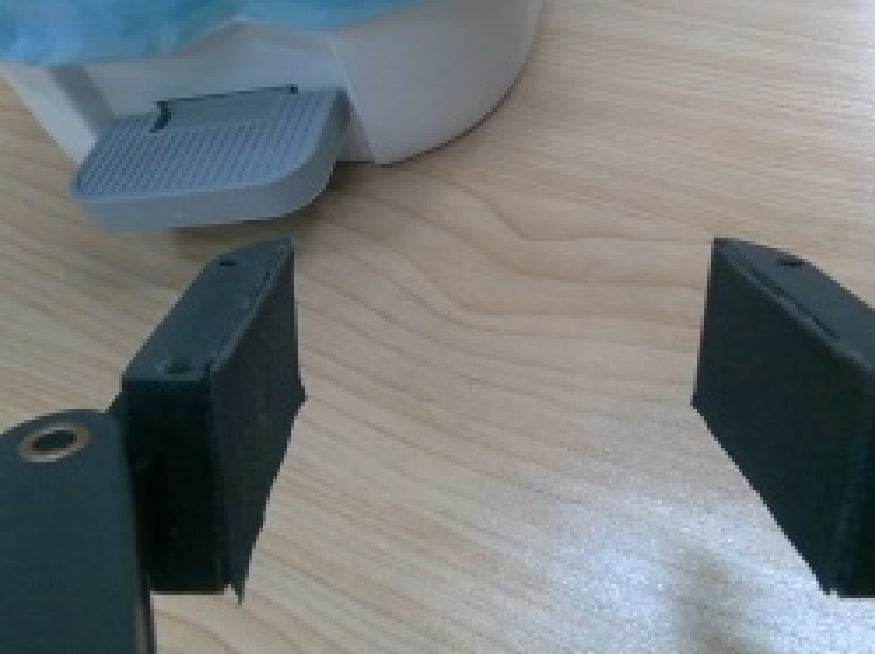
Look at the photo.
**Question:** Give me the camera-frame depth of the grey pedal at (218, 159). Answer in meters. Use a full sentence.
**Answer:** The grey pedal at (218, 159) is at a depth of 0.184 meters.

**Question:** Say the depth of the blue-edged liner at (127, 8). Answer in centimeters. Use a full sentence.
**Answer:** The z-distance from the camera to the blue-edged liner at (127, 8) is 16.3 centimeters.

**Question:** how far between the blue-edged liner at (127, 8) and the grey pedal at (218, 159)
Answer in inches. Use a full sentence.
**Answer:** The direct distance between the blue-edged liner at (127, 8) and the grey pedal at (218, 159) works out to 1.5 inches.

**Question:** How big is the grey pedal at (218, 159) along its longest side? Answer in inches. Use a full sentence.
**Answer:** The longest visible dimension of the grey pedal at (218, 159) is 2.6 inches.

